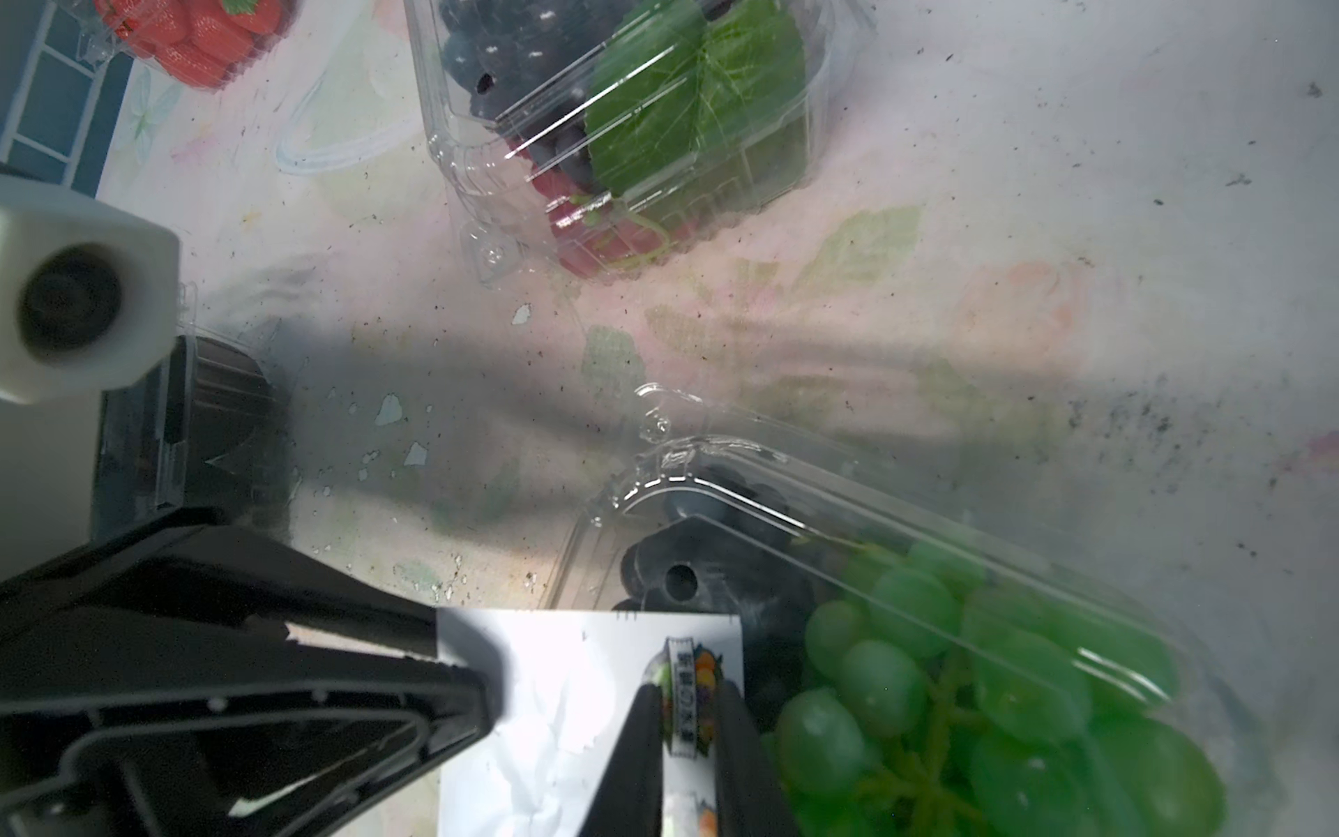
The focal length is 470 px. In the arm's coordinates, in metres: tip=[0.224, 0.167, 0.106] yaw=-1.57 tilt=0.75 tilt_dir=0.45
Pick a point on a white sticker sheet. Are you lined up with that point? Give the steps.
White sticker sheet: pixel (564, 688)
Spot straight below the gripper: (684, 697)
Error right in the image ≈ -0.030 m
Error up in the image ≈ -0.002 m
Image right, in the arm's axes = (cos(yaw), sin(yaw)) = (cos(-1.57), sin(-1.57)) = (0.001, -1.000)
Image up, in the arm's axes = (-sin(yaw), cos(yaw)) = (1.000, 0.001)
Move = error right × image right + error up × image up = -0.030 × (0.001, -1.000) + (-0.002) × (1.000, 0.001) = (-0.002, 0.030) m
Goal = tip + move = (0.224, 0.167) + (-0.002, 0.030) = (0.222, 0.197) m
Length of the move = √((-0.002)² + 0.030²) = 0.030 m
Lined up (within 0.02 m)? 0.030 ≥ 0.02, so no
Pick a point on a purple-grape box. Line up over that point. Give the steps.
Purple-grape box: pixel (637, 109)
Spot straight below the gripper: (684, 697)
Error right in the image ≈ -0.021 m
Error up in the image ≈ 0.153 m
Image right, in the arm's axes = (cos(yaw), sin(yaw)) = (cos(-1.57), sin(-1.57)) = (0.001, -1.000)
Image up, in the arm's axes = (-sin(yaw), cos(yaw)) = (1.000, 0.001)
Move = error right × image right + error up × image up = -0.021 × (0.001, -1.000) + 0.153 × (1.000, 0.001) = (0.153, 0.021) m
Goal = tip + move = (0.224, 0.167) + (0.153, 0.021) = (0.377, 0.188) m
Length of the move = √(0.153² + 0.021²) = 0.154 m
Already lined up (within 0.02 m)? 0.154 ≥ 0.02, so no
